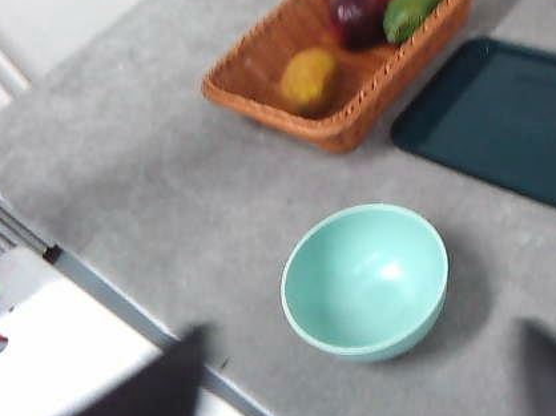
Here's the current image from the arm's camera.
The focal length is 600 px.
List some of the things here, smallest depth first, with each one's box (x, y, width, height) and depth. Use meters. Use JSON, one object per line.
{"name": "mint green bowl", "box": [281, 205, 167, 155], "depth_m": 0.463}
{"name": "yellow lemon", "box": [281, 48, 57, 69], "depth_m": 0.565}

